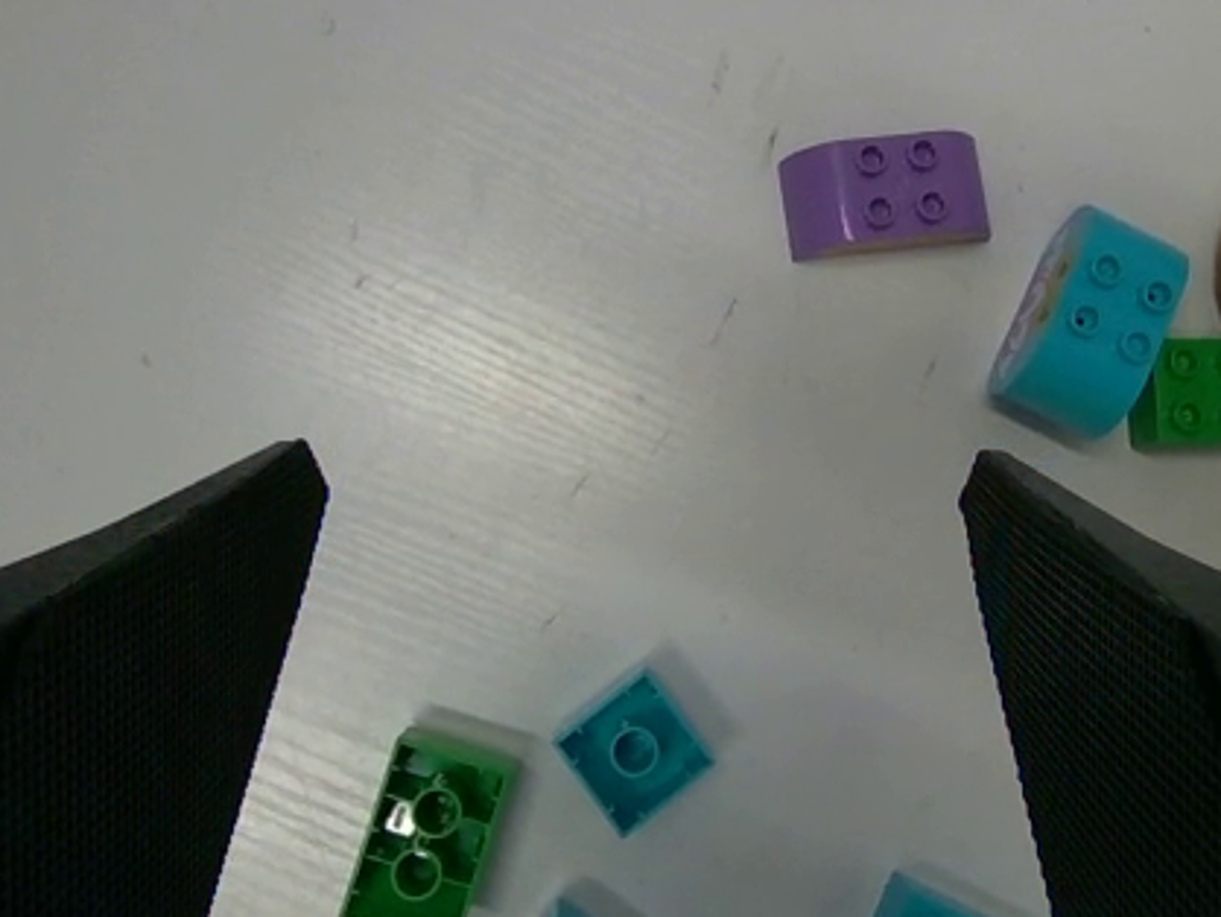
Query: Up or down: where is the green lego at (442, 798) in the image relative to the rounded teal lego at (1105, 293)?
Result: Down
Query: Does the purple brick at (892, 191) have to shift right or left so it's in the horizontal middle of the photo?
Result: Left
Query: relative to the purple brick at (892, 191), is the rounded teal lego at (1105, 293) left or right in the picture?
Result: Right
